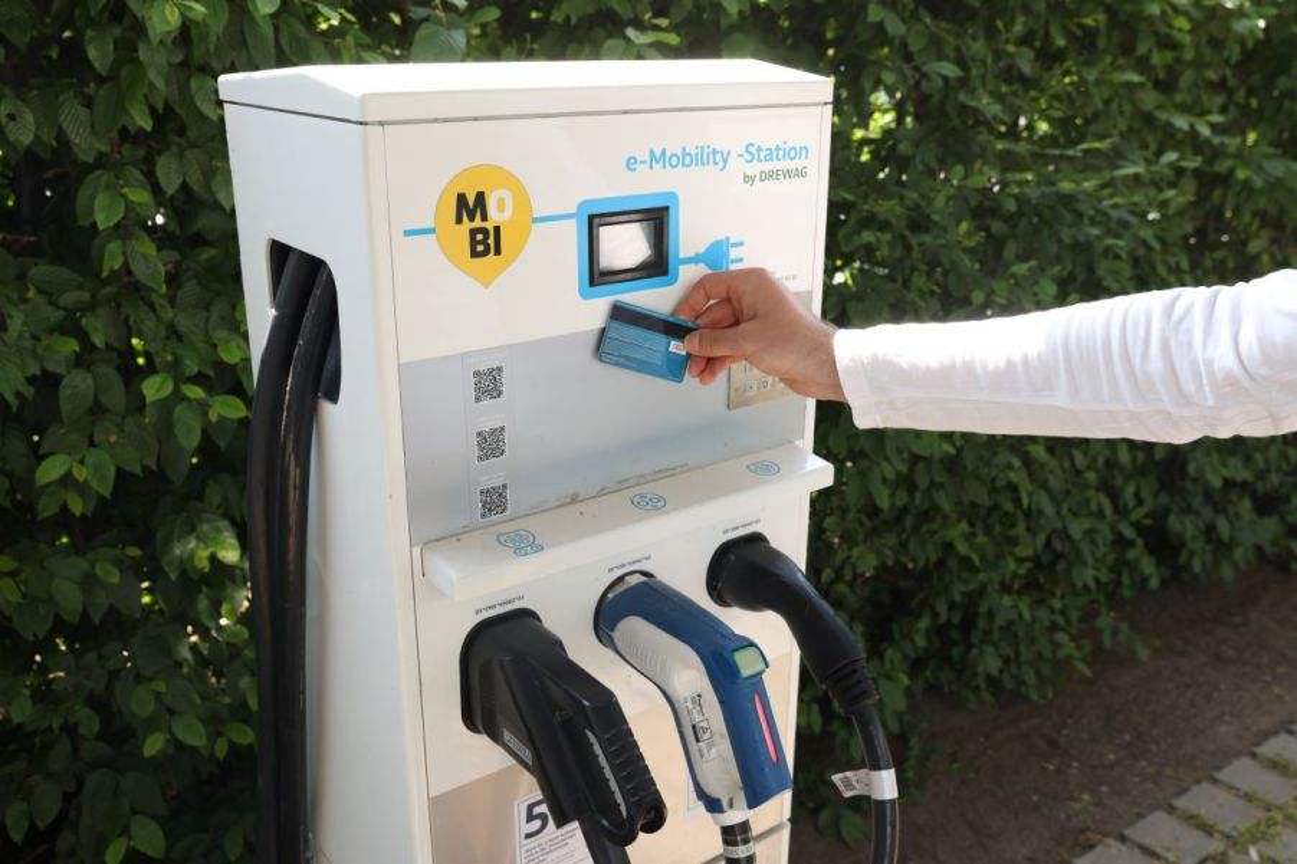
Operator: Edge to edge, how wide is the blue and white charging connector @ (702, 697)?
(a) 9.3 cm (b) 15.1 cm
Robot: a
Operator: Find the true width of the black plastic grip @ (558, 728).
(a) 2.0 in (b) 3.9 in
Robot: b
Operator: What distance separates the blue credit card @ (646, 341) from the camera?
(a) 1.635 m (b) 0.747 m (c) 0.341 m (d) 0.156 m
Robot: a
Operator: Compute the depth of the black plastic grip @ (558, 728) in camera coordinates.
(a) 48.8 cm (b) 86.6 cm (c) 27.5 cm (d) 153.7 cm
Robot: d
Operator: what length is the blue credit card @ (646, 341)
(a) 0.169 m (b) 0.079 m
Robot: b
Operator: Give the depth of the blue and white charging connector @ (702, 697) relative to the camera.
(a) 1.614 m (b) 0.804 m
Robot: a
